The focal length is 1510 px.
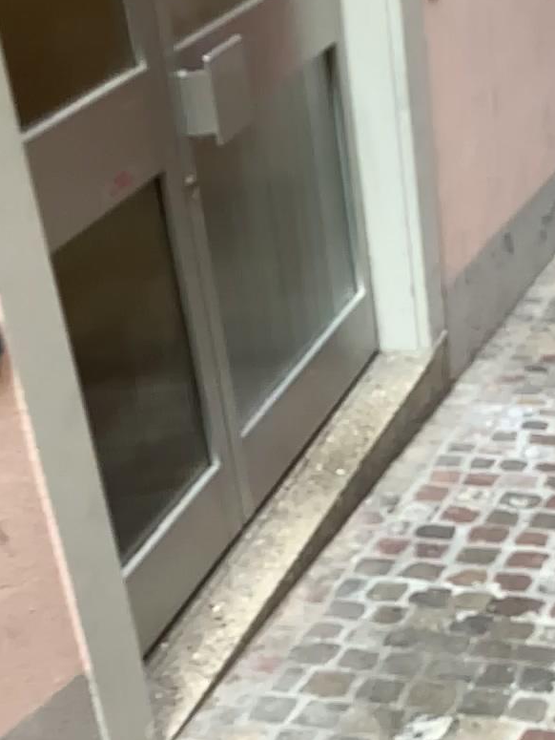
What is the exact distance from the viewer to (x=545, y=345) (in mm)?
4856

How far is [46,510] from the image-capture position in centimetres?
246

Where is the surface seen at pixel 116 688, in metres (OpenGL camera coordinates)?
(-0.29, -0.57, -2.68)

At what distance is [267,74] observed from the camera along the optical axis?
359 cm

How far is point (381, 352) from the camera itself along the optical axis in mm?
4333

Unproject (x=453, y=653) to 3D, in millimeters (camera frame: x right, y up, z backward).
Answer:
(368, -594, -3122)

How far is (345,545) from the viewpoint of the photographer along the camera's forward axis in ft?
12.0

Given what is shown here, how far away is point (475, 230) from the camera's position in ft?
16.1

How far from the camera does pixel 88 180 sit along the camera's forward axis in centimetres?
280

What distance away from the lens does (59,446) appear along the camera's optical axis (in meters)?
2.48

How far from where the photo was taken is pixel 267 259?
380 cm

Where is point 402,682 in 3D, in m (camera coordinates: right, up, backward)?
(0.25, -0.63, -3.03)
